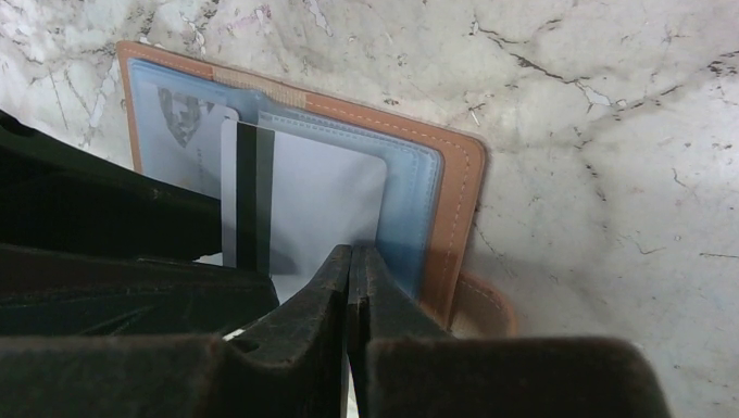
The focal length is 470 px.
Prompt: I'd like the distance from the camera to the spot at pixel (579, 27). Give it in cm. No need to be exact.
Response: The camera is 10 cm from the spot at pixel (579, 27).

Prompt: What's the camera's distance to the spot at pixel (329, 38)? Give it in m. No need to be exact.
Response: The depth is 0.14 m.

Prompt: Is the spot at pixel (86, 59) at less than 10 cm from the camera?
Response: No.

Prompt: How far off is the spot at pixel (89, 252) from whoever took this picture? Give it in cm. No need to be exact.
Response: Looks like 16 cm.

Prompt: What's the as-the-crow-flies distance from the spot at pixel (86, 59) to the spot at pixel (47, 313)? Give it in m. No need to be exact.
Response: I get 0.15 m.

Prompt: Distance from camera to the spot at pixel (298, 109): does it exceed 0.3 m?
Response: No.

